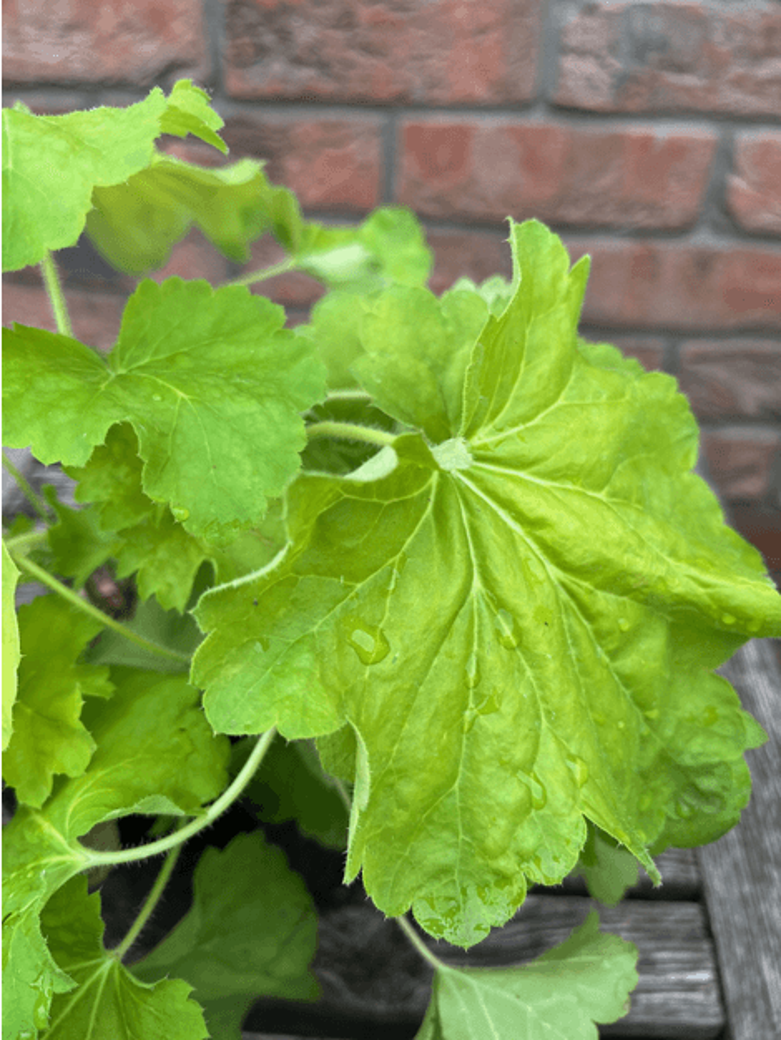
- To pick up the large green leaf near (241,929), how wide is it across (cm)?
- Maybe 5.8 cm.
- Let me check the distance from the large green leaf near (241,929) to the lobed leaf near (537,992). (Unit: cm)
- Roughly 10.8 cm in a straight line.
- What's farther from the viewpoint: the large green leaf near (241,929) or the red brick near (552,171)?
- The red brick is the farther one.
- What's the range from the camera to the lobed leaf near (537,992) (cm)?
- Estimated at 44.0 cm.
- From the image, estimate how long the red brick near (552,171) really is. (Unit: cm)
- It measures roughly 19.2 cm.
